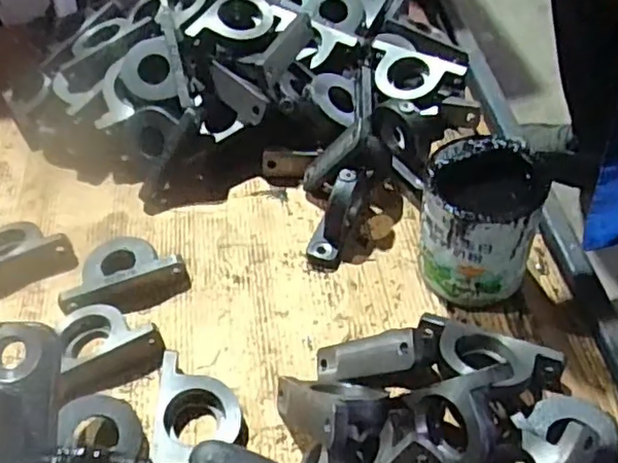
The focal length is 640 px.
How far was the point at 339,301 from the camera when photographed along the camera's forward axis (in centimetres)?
77.4

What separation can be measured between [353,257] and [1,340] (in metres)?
0.57

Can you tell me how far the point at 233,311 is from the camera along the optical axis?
0.78 metres

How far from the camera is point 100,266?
0.81 metres

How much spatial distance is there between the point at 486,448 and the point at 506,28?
99.6 cm

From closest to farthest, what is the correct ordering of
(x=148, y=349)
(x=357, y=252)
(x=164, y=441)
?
(x=164, y=441) < (x=148, y=349) < (x=357, y=252)

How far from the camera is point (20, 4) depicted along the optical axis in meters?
1.23

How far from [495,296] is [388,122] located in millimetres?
283

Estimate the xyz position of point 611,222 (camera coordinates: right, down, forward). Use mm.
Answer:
(378, -11, 801)

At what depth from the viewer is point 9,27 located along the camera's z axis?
1.24 meters

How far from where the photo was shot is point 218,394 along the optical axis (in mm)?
675

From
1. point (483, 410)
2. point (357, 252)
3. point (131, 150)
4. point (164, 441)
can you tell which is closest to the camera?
point (483, 410)

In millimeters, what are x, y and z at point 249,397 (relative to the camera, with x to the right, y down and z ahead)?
(-65, 182, 701)

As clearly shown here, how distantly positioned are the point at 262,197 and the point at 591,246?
1.436 ft

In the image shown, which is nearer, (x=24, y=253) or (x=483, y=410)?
(x=483, y=410)

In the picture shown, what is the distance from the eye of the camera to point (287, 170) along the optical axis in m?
0.89

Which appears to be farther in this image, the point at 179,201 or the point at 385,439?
the point at 179,201

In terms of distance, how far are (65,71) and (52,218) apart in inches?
8.81

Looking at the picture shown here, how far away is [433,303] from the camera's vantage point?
0.76 meters

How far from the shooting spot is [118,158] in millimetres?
917

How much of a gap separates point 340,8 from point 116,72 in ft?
1.16

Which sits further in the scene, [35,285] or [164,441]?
[35,285]

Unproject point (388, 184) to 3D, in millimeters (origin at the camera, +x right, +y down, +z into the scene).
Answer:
(108, -64, 869)
